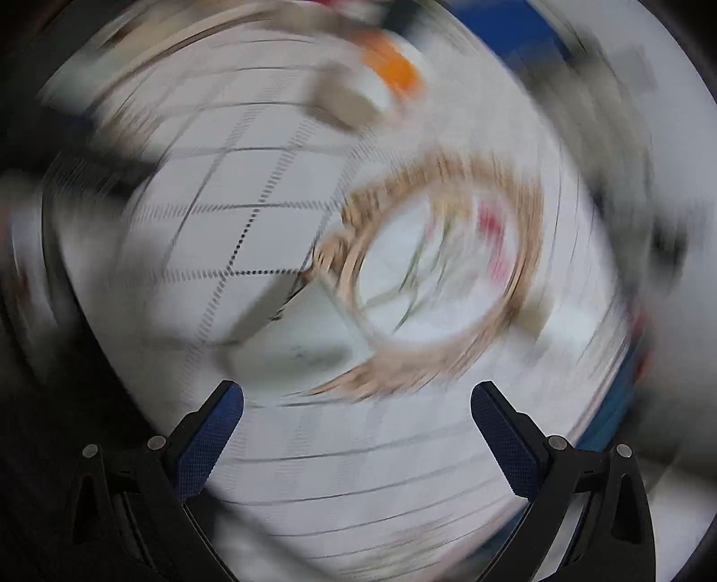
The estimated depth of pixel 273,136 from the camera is 20.2cm.
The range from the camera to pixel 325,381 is 21.8cm.
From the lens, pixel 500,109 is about 27.5cm away.
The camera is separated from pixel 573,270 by 31.8cm.
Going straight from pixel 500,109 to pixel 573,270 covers 25.9cm.
